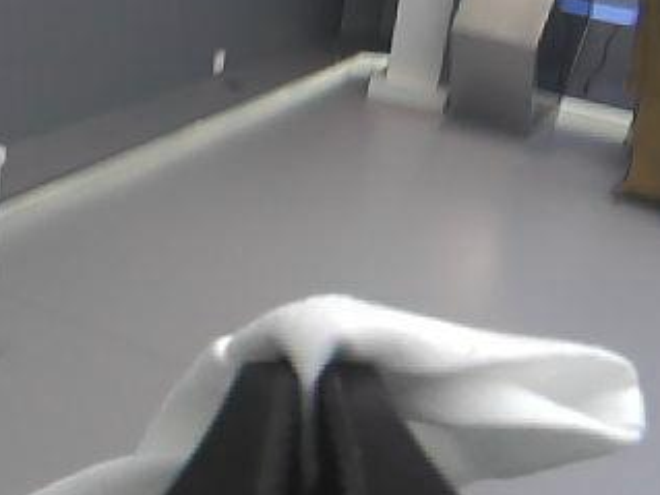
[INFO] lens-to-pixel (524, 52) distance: 508 cm
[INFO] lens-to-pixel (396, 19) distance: 576 cm
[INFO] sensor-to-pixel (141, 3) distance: 414 cm
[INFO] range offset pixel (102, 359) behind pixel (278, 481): 276 cm
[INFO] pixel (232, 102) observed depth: 489 cm
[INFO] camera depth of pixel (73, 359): 283 cm
